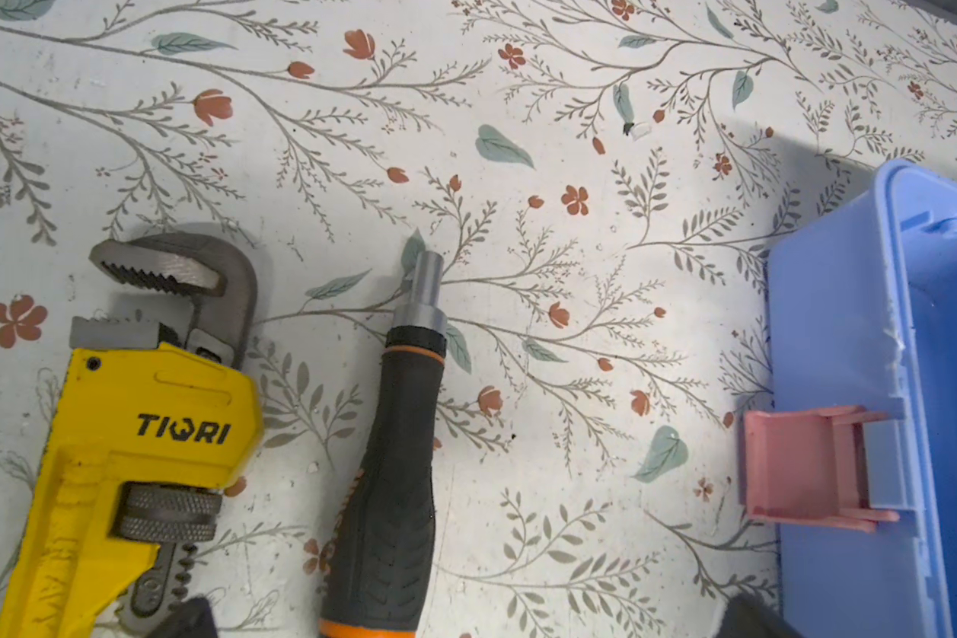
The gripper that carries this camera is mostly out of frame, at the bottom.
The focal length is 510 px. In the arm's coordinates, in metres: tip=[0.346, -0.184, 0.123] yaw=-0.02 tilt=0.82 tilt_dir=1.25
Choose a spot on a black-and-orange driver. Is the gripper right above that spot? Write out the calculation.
Black-and-orange driver: pixel (385, 508)
Where the gripper would land: (389, 576)
Offset right in the image ≈ -0.001 m
Offset up in the image ≈ 0.019 m
Image right, in the arm's axes = (cos(yaw), sin(yaw)) = (cos(-0.02), sin(-0.02)) = (1.000, -0.020)
Image up, in the arm's axes = (-sin(yaw), cos(yaw)) = (0.020, 1.000)
Move = offset right × image right + offset up × image up = -0.001 × (1.000, -0.020) + 0.019 × (0.020, 1.000) = (-0.001, 0.019) m
Goal = tip + move = (0.346, -0.184) + (-0.001, 0.019) = (0.345, -0.165) m
Length of the move = √((-0.001)² + 0.019²) = 0.019 m
Lined up (within 0.02 m)? 0.019 < 0.02, so yes
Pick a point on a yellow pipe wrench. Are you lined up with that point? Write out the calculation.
Yellow pipe wrench: pixel (107, 478)
Where the gripper would land: (389, 576)
Offset right in the image ≈ -0.086 m
Offset up in the image ≈ 0.027 m
Image right, in the arm's axes = (cos(yaw), sin(yaw)) = (cos(-0.02), sin(-0.02)) = (1.000, -0.020)
Image up, in the arm's axes = (-sin(yaw), cos(yaw)) = (0.020, 1.000)
Move = offset right × image right + offset up × image up = -0.086 × (1.000, -0.020) + 0.027 × (0.020, 1.000) = (-0.085, 0.029) m
Goal = tip + move = (0.346, -0.184) + (-0.085, 0.029) = (0.261, -0.155) m
Length of the move = √((-0.085)² + 0.029²) = 0.090 m
Lined up (within 0.02 m)? 0.090 ≥ 0.02, so no
